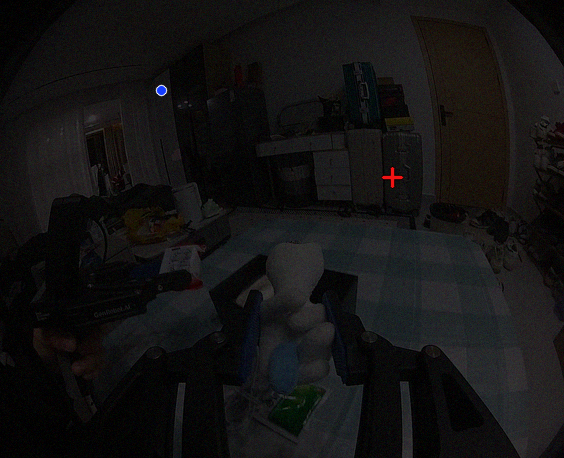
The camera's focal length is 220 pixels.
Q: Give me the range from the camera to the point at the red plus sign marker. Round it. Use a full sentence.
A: From where the picture was taken, the point at the red plus sign marker is about 1.7 m away.
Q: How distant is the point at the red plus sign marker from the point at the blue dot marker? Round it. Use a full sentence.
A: The real-world distance between the point at the blue dot marker and the point at the red plus sign marker is approximately 3.5 m.
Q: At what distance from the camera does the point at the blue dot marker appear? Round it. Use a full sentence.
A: The camera sees the point at the blue dot marker at a depth of 2.3 m.
